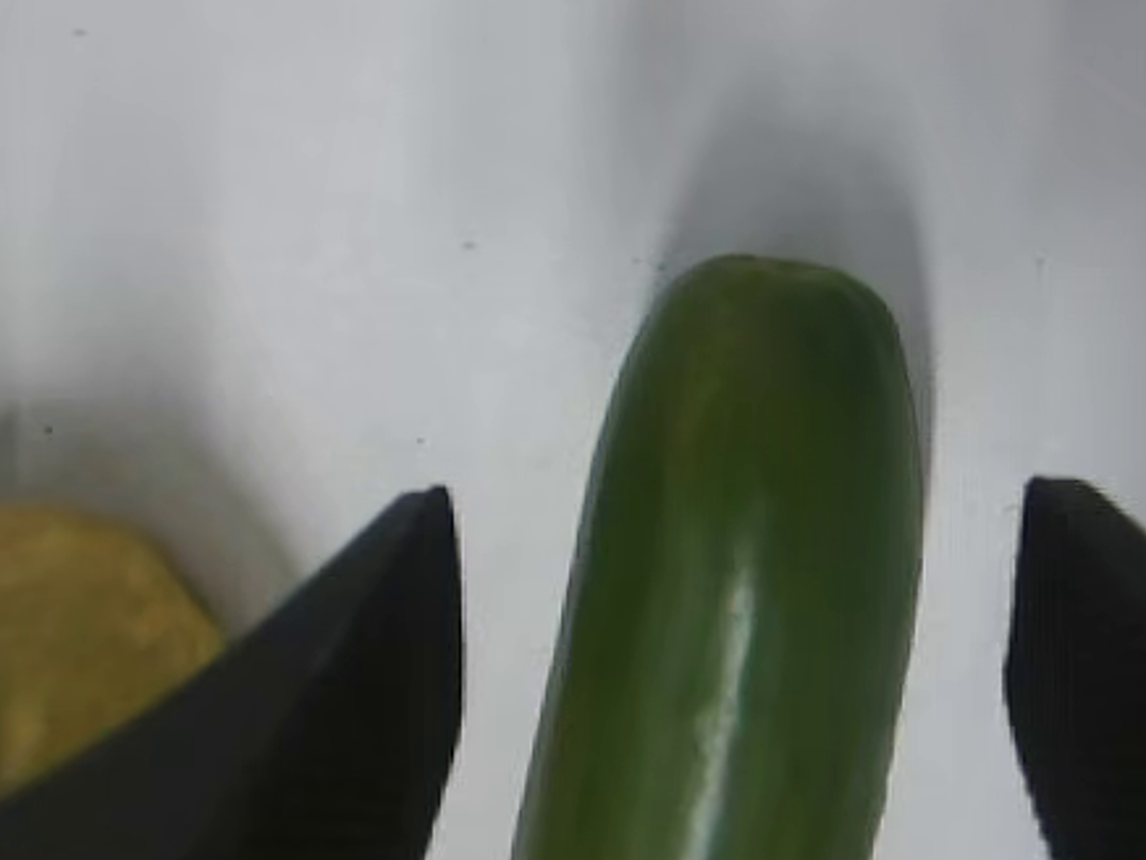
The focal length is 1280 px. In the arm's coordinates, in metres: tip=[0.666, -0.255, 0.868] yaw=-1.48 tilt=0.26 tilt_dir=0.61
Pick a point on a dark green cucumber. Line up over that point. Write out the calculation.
Dark green cucumber: at (735, 635)
Going straight down, the gripper lands at: (761, 471)
Gap right in the image ≈ -0.003 m
Gap up in the image ≈ -0.019 m
Image right, in the arm's axes = (cos(yaw), sin(yaw)) = (cos(-1.48), sin(-1.48)) = (0.091, -0.996)
Image up, in the arm's axes = (-sin(yaw), cos(yaw)) = (0.996, 0.091)
Move = gap right * image right + gap up * image up = -0.003 * (0.091, -0.996) + (-0.019) * (0.996, 0.091) = (-0.019, 0.001) m
Goal = tip + move = (0.666, -0.255) + (-0.019, 0.001) = (0.647, -0.254) m
Distance to move = sqrt((-0.019)^2 + 0.001^2) = 0.019 m
Lined up to begin with (within 0.02 m)? 0.019 < 0.02, so yes
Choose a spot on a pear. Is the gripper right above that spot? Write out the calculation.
Pear: at (22, 654)
Going straight down, the gripper lands at: (761, 471)
Gap right in the image ≈ -0.090 m
Gap up in the image ≈ -0.025 m
Image right, in the arm's axes = (cos(yaw), sin(yaw)) = (cos(-1.48), sin(-1.48)) = (0.091, -0.996)
Image up, in the arm's axes = (-sin(yaw), cos(yaw)) = (0.996, 0.091)
Move = gap right * image right + gap up * image up = -0.090 * (0.091, -0.996) + (-0.025) * (0.996, 0.091) = (-0.033, 0.087) m
Goal = tip + move = (0.666, -0.255) + (-0.033, 0.087) = (0.633, -0.168) m
Distance to move = sqrt((-0.033)^2 + 0.087^2) = 0.093 m
Lined up (within 0.02 m)? 0.093 >= 0.02, so no
